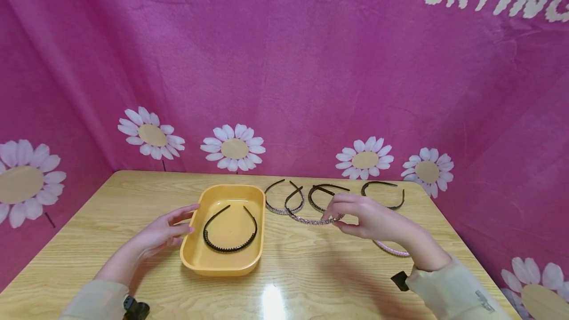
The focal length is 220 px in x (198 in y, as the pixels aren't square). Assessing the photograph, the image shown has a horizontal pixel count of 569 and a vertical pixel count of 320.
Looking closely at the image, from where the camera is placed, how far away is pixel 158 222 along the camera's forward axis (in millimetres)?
450

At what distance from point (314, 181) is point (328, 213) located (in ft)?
1.11

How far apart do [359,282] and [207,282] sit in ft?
1.03

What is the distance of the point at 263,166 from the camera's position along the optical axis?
2.322 ft

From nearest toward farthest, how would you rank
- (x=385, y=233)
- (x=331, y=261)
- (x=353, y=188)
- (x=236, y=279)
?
(x=385, y=233)
(x=236, y=279)
(x=331, y=261)
(x=353, y=188)

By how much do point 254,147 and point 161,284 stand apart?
0.41m

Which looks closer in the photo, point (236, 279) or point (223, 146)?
point (236, 279)

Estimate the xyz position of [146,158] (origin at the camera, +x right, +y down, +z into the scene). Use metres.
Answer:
(-0.408, -0.007, 0.676)

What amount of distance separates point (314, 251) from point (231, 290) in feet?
0.65

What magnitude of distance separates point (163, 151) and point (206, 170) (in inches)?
5.43

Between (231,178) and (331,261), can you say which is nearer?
(331,261)

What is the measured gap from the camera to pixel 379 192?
689 millimetres

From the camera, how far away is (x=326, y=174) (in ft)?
2.40

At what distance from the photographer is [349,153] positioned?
66.7 cm

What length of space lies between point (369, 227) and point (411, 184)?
48.6 centimetres

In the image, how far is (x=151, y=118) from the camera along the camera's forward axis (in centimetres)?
57.8

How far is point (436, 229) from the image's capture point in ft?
1.95

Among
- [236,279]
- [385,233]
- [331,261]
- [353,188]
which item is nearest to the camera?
[385,233]

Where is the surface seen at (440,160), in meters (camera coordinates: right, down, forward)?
(0.469, 0.001, 0.655)

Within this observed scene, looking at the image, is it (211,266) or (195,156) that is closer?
(211,266)

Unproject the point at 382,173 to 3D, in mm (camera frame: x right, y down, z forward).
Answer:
(330, 47, 722)

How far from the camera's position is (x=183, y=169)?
702 millimetres

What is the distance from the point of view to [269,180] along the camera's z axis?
713 millimetres
